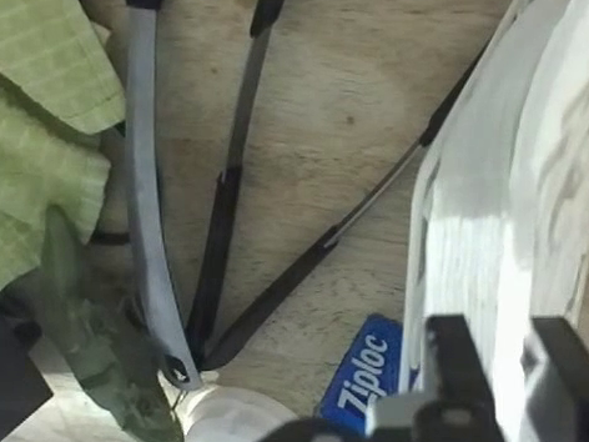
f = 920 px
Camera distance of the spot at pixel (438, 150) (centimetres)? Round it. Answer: Estimated at 22 centimetres.
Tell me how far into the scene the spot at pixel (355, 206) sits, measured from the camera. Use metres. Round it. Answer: Estimated at 0.42 metres.
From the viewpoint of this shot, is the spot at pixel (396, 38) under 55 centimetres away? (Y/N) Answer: Y
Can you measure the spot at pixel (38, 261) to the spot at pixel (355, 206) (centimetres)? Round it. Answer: Approximately 20 centimetres.
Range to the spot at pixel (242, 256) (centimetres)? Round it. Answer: Depth: 47 centimetres.
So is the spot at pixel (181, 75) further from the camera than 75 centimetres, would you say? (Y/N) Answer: N
